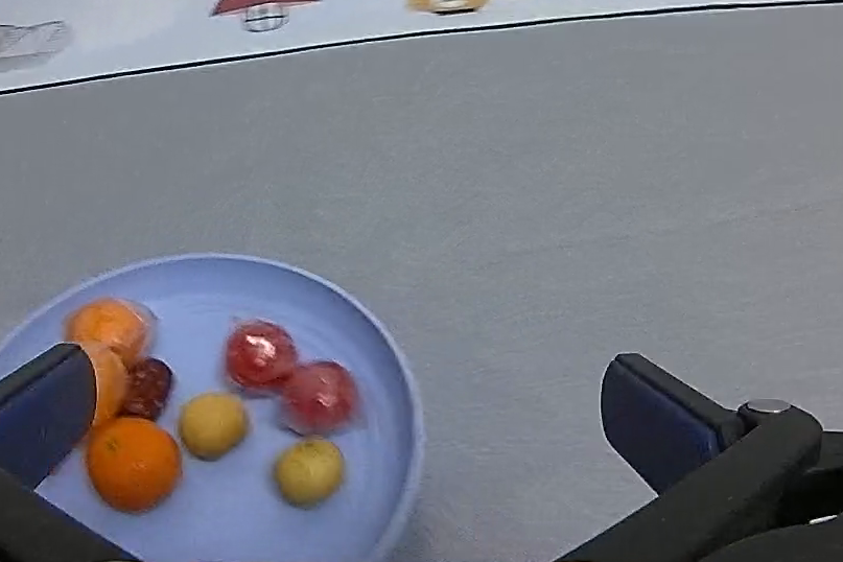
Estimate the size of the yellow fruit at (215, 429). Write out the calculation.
Actual span ≈ 2.5 cm
Endpoints: (201, 395), (226, 453)
Apparent span = √((226 − 201)² + (453 − 395)²) = 63 px
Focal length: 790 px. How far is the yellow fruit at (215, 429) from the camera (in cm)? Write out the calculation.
Distance = focal length × actual span ÷ apparent span = 790 × 2.5 ÷ 63 = 31.3 cm
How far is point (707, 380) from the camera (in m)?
0.308
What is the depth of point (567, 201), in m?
0.403
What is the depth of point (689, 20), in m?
0.527
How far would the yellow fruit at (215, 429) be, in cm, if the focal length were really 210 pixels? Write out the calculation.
Distance = focal length × actual span ÷ apparent span = 210 × 2.5 ÷ 63 = 8.3 cm
